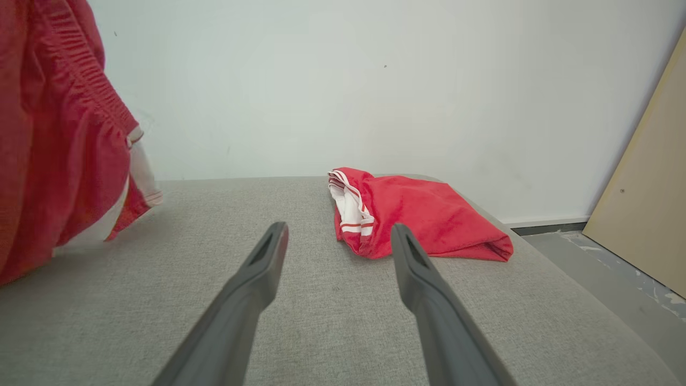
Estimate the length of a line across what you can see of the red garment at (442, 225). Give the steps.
True size ≈ 19.8 cm
Opposite edges: (335, 209), (508, 236)
Size in pixels = √((508 - 335)² + (236 - 209)²) = 175 px
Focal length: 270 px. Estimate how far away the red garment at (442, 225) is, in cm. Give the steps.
Distance from the camera = focal length · true size / size in pixels = 270 · 19.8 / 175 = 30.5 cm
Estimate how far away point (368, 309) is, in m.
0.23
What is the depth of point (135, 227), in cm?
29.7
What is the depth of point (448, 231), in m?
0.30
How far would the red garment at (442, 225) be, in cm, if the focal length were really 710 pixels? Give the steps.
Distance from the camera = focal length · true size / size in pixels = 710 · 19.8 / 175 = 80.3 cm
